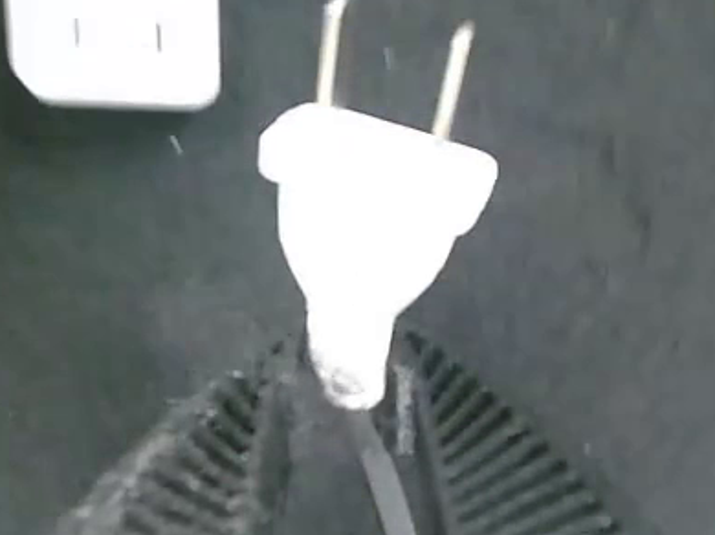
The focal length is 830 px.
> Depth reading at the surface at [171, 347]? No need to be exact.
16 cm
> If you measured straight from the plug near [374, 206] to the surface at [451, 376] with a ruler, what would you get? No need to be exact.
3 cm
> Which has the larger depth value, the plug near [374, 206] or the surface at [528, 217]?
the surface at [528, 217]
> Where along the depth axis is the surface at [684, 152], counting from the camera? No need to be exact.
18 cm
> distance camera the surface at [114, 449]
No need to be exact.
16 cm
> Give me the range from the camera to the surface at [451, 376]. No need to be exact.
12 cm
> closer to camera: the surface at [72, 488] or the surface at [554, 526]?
the surface at [554, 526]
